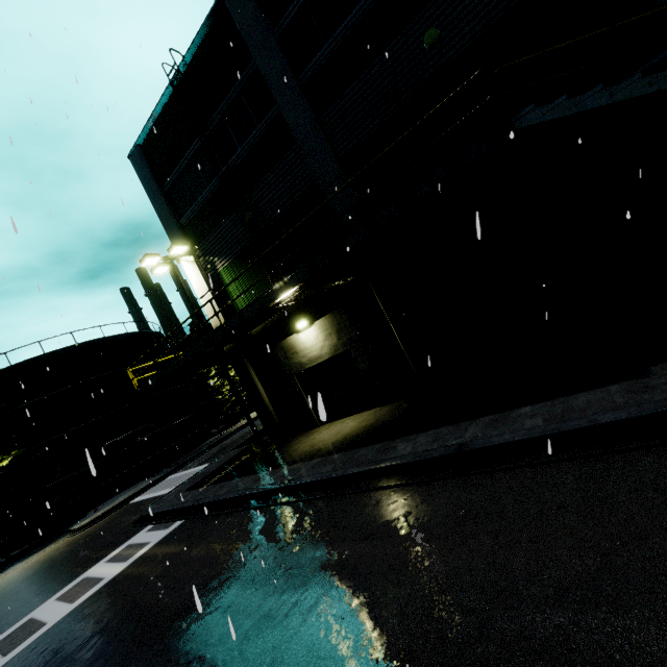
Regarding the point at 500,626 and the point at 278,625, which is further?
the point at 278,625

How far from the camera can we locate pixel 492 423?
21.7ft

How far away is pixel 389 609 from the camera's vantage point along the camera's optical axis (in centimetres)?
398

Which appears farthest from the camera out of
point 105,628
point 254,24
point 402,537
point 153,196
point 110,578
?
point 153,196

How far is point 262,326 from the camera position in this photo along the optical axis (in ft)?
46.3

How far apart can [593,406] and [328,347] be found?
8448 mm

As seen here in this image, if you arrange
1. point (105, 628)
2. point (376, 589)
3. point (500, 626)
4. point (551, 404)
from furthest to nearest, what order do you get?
point (105, 628), point (551, 404), point (376, 589), point (500, 626)

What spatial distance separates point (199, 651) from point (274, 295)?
24.1 ft

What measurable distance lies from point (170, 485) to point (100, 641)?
14.2 metres

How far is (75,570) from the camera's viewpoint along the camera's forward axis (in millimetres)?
12055

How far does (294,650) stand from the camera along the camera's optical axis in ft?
13.3

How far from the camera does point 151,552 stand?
992 centimetres

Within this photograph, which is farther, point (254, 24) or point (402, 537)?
point (254, 24)

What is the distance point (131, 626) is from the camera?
6445 millimetres

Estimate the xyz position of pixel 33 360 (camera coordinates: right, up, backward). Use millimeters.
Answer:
(-22587, -2003, -25141)

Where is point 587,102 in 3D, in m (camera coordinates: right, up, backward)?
(4.19, 3.81, -5.51)

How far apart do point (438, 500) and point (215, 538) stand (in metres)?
6.24

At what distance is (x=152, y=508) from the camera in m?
14.5

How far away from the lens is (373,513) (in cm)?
613

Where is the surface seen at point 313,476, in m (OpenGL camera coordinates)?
(-0.52, -3.68, -8.57)

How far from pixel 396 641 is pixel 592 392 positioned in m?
5.09

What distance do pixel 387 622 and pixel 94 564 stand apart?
12.8m

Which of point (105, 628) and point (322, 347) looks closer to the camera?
point (105, 628)
